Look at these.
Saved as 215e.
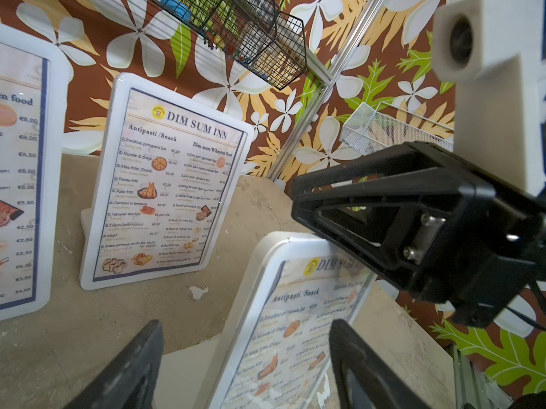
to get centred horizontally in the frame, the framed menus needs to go right.
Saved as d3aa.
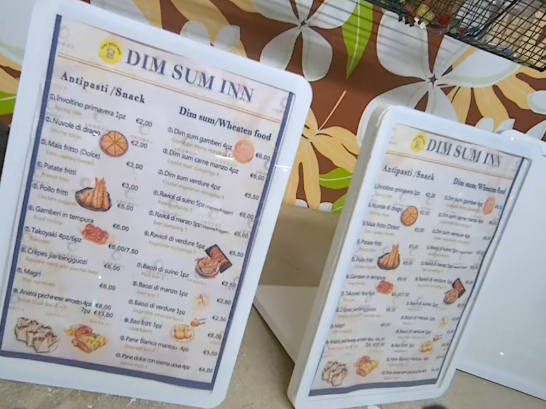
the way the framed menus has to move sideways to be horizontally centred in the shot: right.
